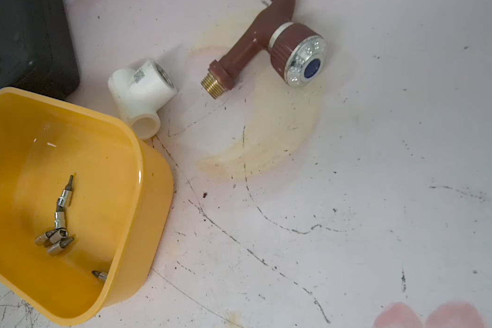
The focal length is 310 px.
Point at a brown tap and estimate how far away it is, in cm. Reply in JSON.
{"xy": [292, 44], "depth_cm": 22.9}
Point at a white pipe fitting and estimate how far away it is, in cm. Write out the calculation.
Location: (143, 88)
Edge pixels: (117, 110), (176, 88)
Size in the image = √((176 - 117)² + (110 - 88)²) = 63 px
Physical size ≈ 5.9 cm
Distance from the camera = focal length · physical size / size in the image = 310 · 5.9 / 63 = 29.0 cm
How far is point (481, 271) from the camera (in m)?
0.198
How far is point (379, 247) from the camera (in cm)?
22.3
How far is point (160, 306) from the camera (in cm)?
29.3
